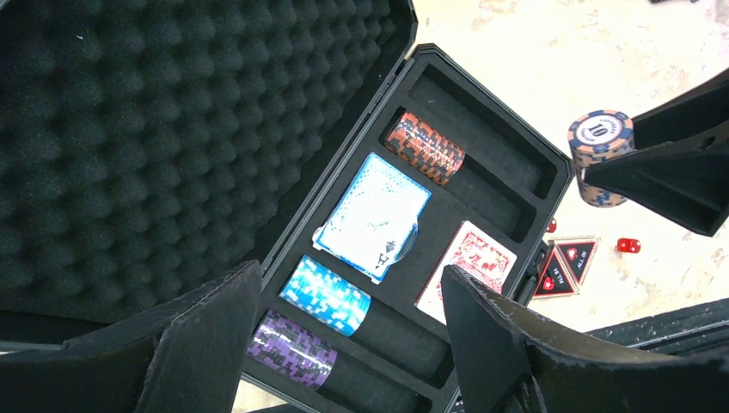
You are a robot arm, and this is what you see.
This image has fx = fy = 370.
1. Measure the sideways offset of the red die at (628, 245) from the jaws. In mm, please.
It comes to 326 millimeters to the right.
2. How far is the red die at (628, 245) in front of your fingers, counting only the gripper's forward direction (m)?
0.186 meters forward.
